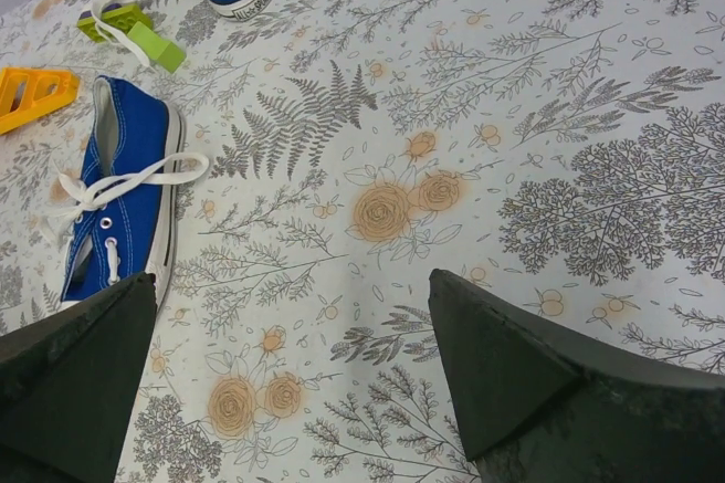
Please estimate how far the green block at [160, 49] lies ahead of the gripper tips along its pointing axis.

374 millimetres

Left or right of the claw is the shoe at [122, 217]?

Left

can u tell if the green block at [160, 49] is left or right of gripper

Left

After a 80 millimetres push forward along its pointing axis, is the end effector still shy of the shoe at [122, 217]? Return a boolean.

True

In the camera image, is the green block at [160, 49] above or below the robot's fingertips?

Above

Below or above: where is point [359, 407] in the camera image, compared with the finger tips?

Below

